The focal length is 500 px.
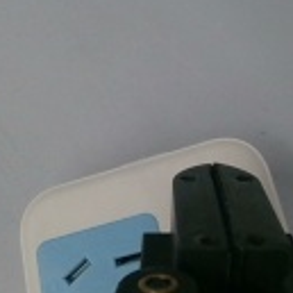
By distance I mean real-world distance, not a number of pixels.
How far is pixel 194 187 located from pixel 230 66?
8.7cm

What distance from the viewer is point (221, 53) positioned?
171mm

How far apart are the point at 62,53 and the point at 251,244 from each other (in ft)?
0.43

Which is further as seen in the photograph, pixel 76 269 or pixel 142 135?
pixel 142 135

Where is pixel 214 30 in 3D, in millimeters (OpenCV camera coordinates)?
(24, -41, 175)

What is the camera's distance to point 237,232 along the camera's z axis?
7.7 centimetres

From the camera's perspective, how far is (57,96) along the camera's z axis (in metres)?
0.18

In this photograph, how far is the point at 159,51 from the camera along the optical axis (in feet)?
0.58

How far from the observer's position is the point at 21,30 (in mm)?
197

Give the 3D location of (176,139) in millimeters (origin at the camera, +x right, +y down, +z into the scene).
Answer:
(10, -2, 165)

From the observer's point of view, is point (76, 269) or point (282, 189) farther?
point (282, 189)

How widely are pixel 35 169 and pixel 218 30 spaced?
8.1 cm

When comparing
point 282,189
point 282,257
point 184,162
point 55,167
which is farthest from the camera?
point 55,167

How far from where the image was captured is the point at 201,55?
0.567 ft

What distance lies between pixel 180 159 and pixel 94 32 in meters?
0.08

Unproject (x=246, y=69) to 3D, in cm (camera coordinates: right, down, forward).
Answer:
(3.4, -2.6, 16.7)

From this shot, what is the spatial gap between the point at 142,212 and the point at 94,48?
7.9cm

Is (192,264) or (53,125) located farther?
(53,125)

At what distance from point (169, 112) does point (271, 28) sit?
4.5 centimetres

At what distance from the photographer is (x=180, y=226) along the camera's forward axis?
0.08 meters

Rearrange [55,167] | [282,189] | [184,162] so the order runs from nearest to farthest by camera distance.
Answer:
[184,162]
[282,189]
[55,167]

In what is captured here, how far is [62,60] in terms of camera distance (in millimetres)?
187

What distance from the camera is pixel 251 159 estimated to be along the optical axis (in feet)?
0.37
